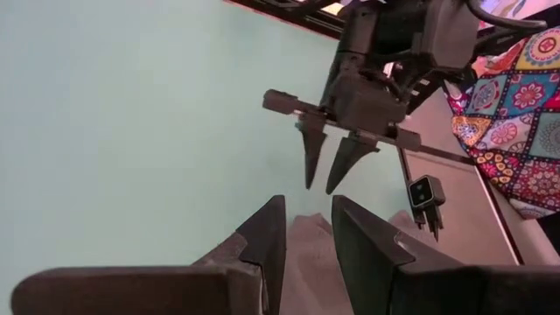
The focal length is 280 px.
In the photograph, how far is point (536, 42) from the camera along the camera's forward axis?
2.320 meters

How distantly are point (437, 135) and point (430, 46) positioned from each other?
7.881 feet

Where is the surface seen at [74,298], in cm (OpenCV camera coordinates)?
(-2.7, 1.8, 3.6)

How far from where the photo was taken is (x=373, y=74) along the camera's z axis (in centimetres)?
28.3

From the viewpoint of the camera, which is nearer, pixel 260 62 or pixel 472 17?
pixel 472 17

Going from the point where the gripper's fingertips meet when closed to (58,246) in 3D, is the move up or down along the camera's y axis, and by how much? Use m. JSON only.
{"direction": "down", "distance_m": 0.067}

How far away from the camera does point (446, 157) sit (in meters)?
2.156

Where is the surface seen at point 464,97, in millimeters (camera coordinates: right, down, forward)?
(1783, -617, 2758)

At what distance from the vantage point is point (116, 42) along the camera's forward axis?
1.422 feet

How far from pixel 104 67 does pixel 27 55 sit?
0.087 metres

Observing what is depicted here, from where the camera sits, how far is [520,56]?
7.917ft

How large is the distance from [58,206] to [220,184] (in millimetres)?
177

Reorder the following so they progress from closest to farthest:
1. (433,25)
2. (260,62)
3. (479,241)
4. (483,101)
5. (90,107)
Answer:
(433,25) < (90,107) < (260,62) < (479,241) < (483,101)

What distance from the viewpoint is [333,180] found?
33.7 cm

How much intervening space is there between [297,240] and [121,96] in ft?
1.027

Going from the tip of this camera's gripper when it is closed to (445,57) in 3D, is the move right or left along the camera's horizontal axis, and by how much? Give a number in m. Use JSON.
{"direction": "right", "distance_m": 0.132}

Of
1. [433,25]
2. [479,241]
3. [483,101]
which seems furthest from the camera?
[483,101]

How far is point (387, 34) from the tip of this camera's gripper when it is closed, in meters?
0.235

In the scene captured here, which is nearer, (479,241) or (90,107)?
(90,107)

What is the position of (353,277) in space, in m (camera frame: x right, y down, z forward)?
(0.021, 0.034, 0.082)

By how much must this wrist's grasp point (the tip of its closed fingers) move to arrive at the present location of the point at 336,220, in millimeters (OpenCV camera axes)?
(8, 1, -12)

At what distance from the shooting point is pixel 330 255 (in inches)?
15.24

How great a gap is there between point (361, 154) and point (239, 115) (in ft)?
0.703

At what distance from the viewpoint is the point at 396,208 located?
47.6cm

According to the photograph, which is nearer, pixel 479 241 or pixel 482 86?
pixel 479 241

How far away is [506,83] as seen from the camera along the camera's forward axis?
2437 mm

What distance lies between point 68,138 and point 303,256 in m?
0.324
